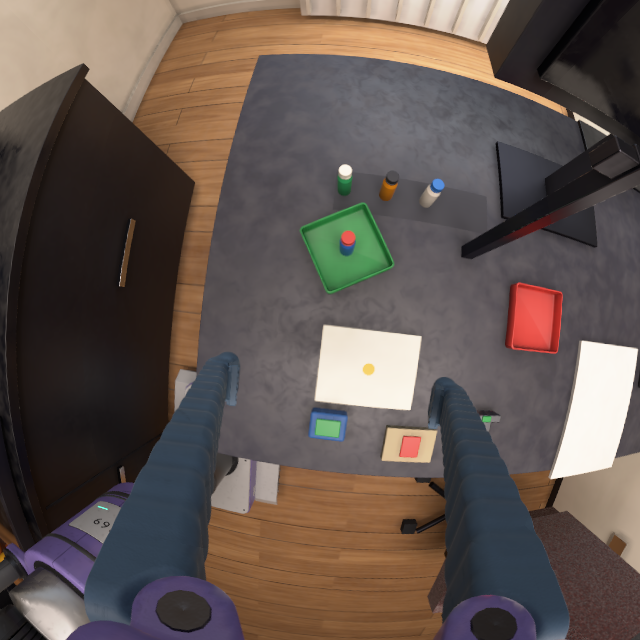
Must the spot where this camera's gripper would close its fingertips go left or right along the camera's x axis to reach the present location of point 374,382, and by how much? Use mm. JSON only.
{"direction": "right", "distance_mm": 83}

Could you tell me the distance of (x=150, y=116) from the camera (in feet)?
4.453

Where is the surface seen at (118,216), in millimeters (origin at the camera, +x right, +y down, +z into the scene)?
(-683, -351, 831)

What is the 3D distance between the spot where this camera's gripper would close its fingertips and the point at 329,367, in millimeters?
243

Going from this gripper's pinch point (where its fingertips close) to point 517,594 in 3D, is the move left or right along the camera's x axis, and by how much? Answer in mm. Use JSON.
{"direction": "right", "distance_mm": 27}

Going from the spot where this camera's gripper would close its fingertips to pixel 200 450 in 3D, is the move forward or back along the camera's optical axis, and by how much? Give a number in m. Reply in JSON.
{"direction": "back", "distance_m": 0.196}

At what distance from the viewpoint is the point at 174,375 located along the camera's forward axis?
4.420ft

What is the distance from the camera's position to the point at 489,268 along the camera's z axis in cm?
53.2

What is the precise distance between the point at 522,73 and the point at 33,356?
43.47 inches

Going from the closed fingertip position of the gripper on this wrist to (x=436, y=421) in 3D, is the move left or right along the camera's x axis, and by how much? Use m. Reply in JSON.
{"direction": "right", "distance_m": 0.089}

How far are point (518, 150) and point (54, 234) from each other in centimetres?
117.3

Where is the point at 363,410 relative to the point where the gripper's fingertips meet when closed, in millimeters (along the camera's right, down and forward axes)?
(66, 100, 251)

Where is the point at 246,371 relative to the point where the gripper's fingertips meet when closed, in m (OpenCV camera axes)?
(-0.154, 0.029, 0.262)

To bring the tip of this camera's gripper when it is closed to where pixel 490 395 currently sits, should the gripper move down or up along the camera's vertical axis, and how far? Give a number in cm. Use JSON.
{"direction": "down", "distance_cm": 8.3}

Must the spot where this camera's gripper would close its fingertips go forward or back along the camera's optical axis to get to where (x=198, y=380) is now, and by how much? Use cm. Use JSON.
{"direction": "back", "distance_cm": 9.6}

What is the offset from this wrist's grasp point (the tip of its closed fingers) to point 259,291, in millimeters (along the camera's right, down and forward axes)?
(-127, -122, 260)

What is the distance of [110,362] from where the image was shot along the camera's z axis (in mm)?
887

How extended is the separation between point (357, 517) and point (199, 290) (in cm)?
136.5

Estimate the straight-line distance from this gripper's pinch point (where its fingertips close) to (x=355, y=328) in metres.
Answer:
0.251

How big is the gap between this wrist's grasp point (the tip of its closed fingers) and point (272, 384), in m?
0.284
